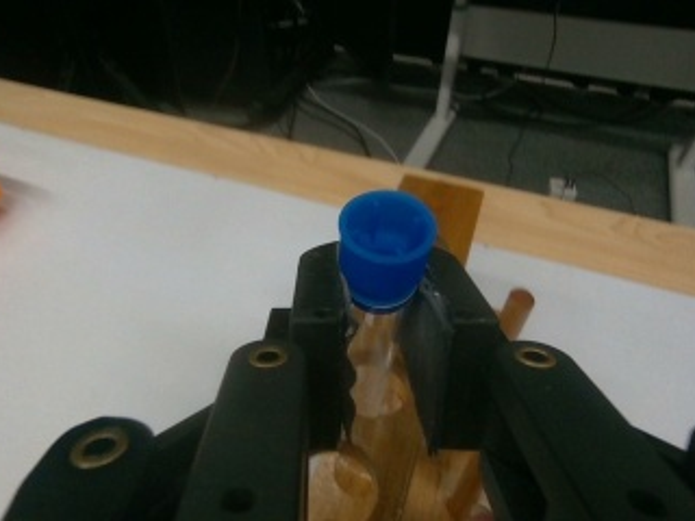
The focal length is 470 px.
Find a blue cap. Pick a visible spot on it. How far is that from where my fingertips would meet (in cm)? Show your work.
Where the fingertips would meet: pixel (364, 295), depth ≈ 11.2 cm
Blue cap: pixel (387, 250), depth ≈ 7.9 cm
Forward = object depth - fingertip depth = 7.9 - 11.2 = -3.3 cm
Right of the fingertips ≈ 0.1 cm
Down from the fingertips ≈ -1.0 cm
Straight-line distance = √(forward² + right² + down²) = √((-3.3)² + 0.1² + (-1.0)²) = 3.4 cm
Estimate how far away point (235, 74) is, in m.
1.491
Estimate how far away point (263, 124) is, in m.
1.673
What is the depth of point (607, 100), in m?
1.749
